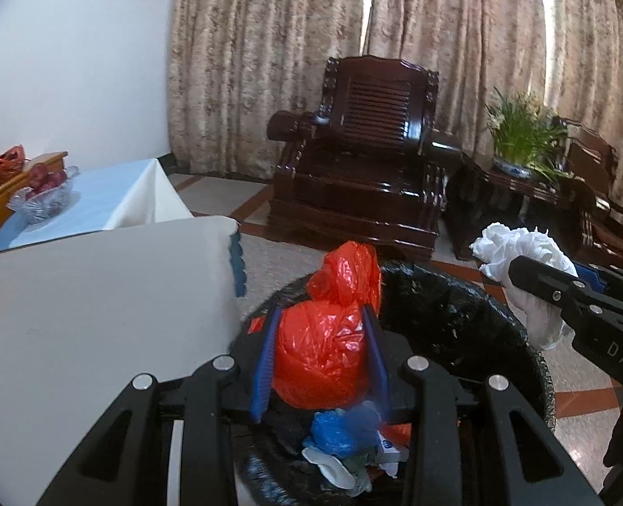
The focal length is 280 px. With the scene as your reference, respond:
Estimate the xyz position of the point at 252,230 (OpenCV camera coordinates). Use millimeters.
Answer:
(-322, -121, 1465)

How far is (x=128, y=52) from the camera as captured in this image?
4.531ft

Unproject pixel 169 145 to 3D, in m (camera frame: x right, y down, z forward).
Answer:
(-1.406, -1.043, 2.302)

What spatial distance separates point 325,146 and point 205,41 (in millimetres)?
1392

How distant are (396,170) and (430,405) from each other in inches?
58.49

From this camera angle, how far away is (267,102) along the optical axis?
1.789 m

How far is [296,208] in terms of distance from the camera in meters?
1.241

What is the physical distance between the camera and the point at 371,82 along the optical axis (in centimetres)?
142.7

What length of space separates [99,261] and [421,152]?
1269 millimetres

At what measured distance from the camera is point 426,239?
1.122 m

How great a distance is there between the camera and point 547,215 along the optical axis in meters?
1.240

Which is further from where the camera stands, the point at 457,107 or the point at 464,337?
the point at 457,107

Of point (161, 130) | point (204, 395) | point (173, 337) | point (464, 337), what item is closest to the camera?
point (204, 395)

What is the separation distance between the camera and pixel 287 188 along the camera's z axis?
1.225 metres

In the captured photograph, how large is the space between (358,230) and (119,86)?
6.960 ft

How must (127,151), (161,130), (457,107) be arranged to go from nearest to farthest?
1. (457,107)
2. (127,151)
3. (161,130)

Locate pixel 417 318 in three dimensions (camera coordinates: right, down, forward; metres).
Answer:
(0.143, 0.090, 0.344)

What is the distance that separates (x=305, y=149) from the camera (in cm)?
125.3

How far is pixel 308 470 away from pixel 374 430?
111mm

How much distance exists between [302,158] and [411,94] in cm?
83.4

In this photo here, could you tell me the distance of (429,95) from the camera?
1310 mm

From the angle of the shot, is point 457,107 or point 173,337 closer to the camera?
point 173,337

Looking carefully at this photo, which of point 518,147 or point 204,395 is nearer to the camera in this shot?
point 204,395
